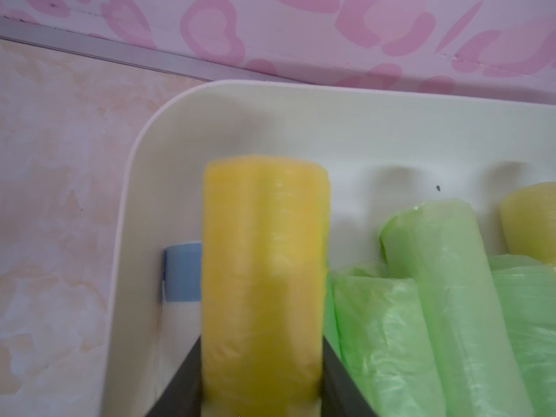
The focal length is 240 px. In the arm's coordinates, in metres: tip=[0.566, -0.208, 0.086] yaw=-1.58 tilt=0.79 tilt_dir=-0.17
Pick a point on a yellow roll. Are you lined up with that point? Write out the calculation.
Yellow roll: at (253, 291)
Going straight down, the gripper lands at: (261, 338)
Gap right in the picture ~ -0.009 m
Gap up in the picture ~ 0.018 m
Picture right, in the arm's axes = (cos(yaw), sin(yaw)) = (cos(-1.58), sin(-1.58)) = (-0.009, -1.000)
Picture up, in the arm's axes = (-sin(yaw), cos(yaw)) = (1.000, -0.009)
Move = gap right * picture right + gap up * picture up = -0.009 * (-0.009, -1.000) + 0.018 * (1.000, -0.009) = (0.018, 0.009) m
Target = tip + move = (0.566, -0.208) + (0.018, 0.009) = (0.584, -0.199) m
Distance to move = sqrt(0.018**2 + 0.009**2) = 0.02012 m
Lined up (within 0.02 m)? 0.02012 >= 0.02, so no
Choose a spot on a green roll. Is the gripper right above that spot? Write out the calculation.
Green roll: at (432, 241)
Going straight down, the gripper lands at: (261, 338)
Gap right in the picture ~ 0.109 m
Gap up in the picture ~ 0.043 m
Picture right, in the arm's axes = (cos(yaw), sin(yaw)) = (cos(-1.58), sin(-1.58)) = (-0.009, -1.000)
Picture up, in the arm's axes = (-sin(yaw), cos(yaw)) = (1.000, -0.009)
Move = gap right * picture right + gap up * picture up = 0.109 * (-0.009, -1.000) + 0.043 * (1.000, -0.009) = (0.042, -0.109) m
Target = tip + move = (0.566, -0.208) + (0.042, -0.109) = (0.608, -0.317) m
Distance to move = sqrt(0.042**2 + (-0.109)**2) = 0.117 m
Lined up (within 0.02 m)? 0.117 >= 0.02, so no
